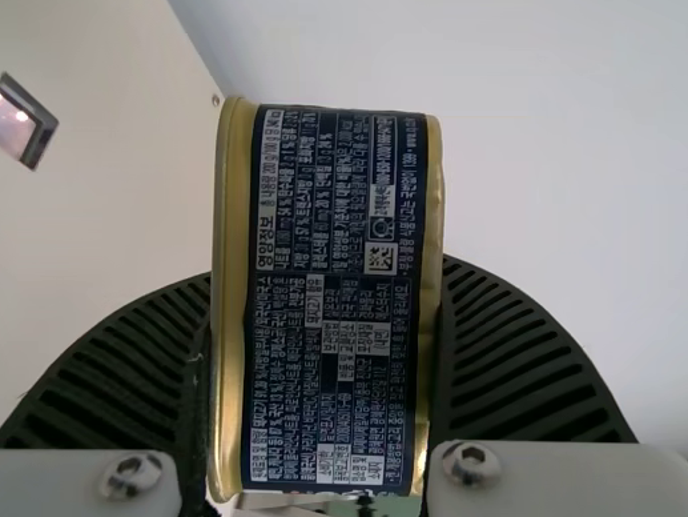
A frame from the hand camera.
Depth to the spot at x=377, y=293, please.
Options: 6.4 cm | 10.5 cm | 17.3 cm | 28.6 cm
10.5 cm
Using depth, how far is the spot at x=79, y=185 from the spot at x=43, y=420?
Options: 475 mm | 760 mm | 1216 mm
475 mm
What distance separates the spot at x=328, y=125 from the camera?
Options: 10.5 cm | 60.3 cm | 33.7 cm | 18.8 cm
10.5 cm
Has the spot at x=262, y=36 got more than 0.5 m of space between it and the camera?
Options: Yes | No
Yes
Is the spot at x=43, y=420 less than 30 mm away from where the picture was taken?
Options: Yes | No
No
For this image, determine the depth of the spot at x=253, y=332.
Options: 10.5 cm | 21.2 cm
10.5 cm
